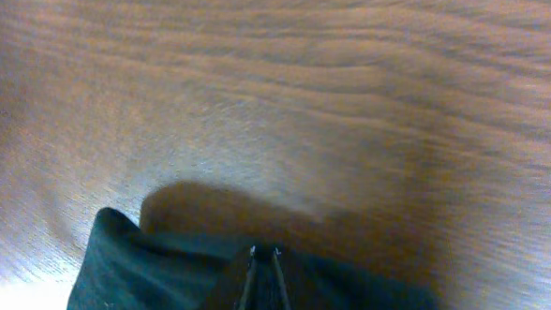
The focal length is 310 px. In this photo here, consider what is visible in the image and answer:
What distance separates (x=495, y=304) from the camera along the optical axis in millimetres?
81

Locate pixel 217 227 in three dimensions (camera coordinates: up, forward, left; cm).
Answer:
(-2.9, 12.3, 2.3)

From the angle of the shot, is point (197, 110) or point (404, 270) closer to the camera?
point (404, 270)

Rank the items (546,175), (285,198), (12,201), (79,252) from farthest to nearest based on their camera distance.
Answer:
(12,201), (79,252), (285,198), (546,175)

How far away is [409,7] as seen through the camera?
0.290 feet

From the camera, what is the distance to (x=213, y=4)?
12.1cm

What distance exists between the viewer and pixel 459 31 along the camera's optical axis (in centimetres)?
8.3

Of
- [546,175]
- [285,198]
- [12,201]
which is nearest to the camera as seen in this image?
[546,175]

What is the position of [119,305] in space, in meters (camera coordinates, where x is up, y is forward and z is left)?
(-0.070, 0.138, 0.072)

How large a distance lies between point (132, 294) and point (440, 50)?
0.493 ft

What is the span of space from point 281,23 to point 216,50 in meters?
0.029

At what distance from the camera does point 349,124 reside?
0.319 ft

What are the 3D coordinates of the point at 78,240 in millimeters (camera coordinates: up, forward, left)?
(-49, 170, 114)

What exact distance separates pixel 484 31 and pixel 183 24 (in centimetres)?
10.9

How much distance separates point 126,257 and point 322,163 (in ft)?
0.316

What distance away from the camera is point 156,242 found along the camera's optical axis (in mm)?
129

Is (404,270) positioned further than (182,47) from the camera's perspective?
No

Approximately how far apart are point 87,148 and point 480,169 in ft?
0.584

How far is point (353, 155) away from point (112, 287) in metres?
0.125

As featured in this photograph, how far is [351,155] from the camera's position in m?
0.097

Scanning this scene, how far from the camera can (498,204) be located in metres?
0.080

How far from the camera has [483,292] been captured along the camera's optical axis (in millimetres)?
83
